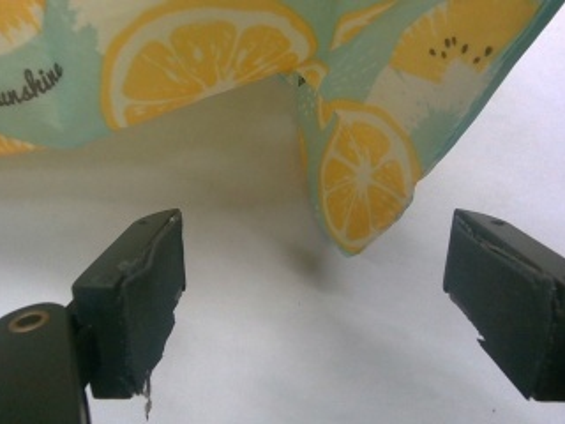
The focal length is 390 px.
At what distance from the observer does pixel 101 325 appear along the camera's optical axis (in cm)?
6.7

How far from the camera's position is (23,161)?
17.2cm

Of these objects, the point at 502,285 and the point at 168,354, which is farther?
the point at 168,354

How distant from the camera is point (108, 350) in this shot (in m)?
0.068

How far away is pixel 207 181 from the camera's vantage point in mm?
172

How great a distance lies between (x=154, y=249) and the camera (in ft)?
0.263

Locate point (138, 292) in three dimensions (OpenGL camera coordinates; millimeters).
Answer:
(-27, -15, -72)

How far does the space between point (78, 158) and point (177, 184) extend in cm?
4.8

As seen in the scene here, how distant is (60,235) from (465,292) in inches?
5.86

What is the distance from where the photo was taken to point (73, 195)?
0.166 m

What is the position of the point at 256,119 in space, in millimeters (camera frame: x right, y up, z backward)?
(-13, 47, -193)

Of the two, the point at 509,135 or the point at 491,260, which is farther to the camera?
the point at 509,135

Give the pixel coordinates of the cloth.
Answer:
[359,177]

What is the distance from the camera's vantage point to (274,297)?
0.485ft

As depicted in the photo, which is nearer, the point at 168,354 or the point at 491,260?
the point at 491,260

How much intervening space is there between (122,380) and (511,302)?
0.076m

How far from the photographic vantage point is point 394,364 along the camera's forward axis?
138 millimetres

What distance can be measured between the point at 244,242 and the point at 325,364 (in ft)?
0.186
